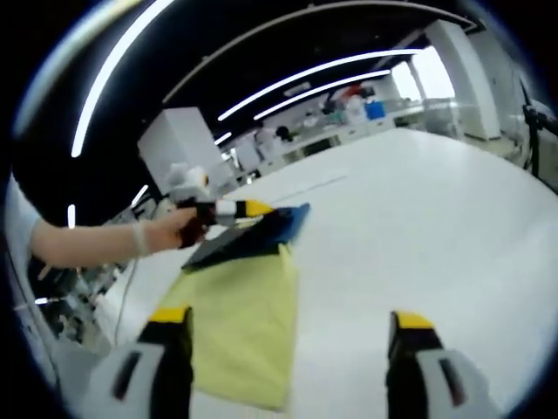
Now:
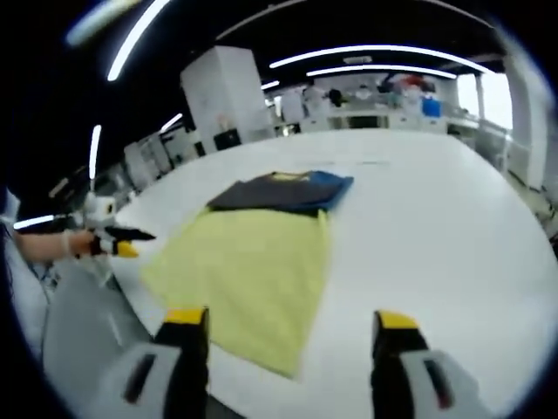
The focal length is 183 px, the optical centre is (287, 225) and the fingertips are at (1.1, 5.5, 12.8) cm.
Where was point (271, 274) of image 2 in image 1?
[245, 317]
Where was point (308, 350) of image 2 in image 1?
[292, 380]
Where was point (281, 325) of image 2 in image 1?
[262, 362]
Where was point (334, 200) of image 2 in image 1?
[293, 230]
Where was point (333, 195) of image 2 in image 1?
[290, 226]
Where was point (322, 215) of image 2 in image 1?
[283, 248]
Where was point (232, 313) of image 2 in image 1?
[216, 362]
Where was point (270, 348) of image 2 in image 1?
[255, 386]
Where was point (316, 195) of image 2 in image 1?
[274, 231]
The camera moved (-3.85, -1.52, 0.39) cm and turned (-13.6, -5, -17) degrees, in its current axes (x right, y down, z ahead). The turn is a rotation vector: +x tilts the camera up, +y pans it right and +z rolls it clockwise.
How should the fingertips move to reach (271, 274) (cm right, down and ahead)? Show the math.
Same point in image 1: (245, 317)
Lens distortion: too large to triangulate
Estimated depth: about 23.0 cm
Right of the camera: about -2.1 cm
Down from the camera: about 6.3 cm
Offset = (right, down, depth) - fingertips = (-2.1, 6.3, 23.0) - (1.1, 5.5, 12.8) = (-3.2, 0.8, 10.2) cm
Between the fingers? no
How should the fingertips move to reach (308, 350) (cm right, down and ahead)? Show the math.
Same point in image 1: (292, 380)
Lens distortion: too large to triangulate
Estimated depth: about 14.3 cm
Right of the camera: about 2.0 cm
Down from the camera: about 11.8 cm
Offset = (right, down, depth) - fingertips = (2.0, 11.8, 14.3) - (1.1, 5.5, 12.8) = (0.9, 6.3, 1.5) cm
Between the fingers? no
